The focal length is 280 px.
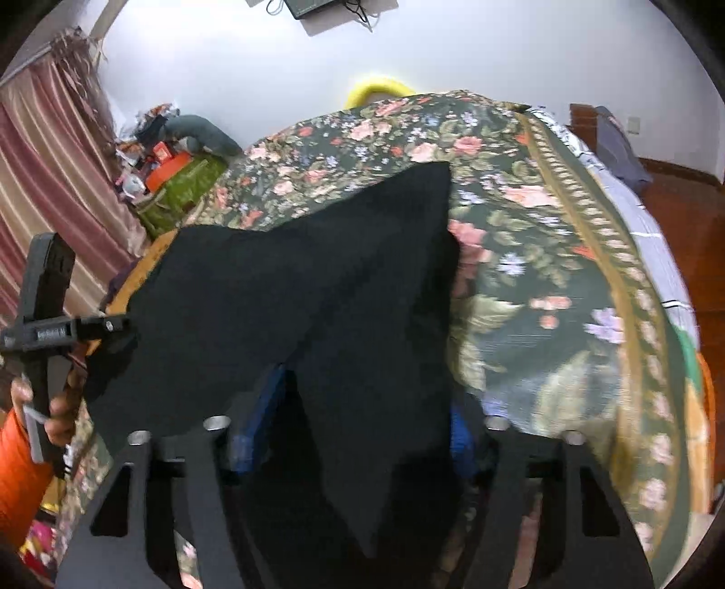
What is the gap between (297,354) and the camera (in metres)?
0.13

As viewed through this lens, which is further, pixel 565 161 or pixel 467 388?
pixel 565 161

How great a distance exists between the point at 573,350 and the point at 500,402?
0.04 m

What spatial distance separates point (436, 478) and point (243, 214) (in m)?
0.54

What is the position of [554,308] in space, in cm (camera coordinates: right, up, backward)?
(9.2, -0.3, -10.5)

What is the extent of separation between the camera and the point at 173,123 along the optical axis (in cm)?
106.1

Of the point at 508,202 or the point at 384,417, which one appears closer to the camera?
the point at 384,417

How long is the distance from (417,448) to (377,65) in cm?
134.3

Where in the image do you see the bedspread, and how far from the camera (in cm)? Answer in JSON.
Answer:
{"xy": [543, 226], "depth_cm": 14.8}

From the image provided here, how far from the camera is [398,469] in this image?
0.09 meters

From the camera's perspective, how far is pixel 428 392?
10.5 cm

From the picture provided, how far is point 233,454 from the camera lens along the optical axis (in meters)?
0.07

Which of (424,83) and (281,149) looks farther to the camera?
(424,83)

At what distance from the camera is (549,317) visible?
104 millimetres

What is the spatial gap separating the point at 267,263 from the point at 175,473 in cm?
14.4

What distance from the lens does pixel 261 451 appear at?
0.08 metres

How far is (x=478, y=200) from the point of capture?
0.578 feet

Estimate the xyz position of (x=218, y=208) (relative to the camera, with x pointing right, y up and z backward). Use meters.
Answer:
(-0.309, 0.213, -0.559)

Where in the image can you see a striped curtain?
(41, 181)
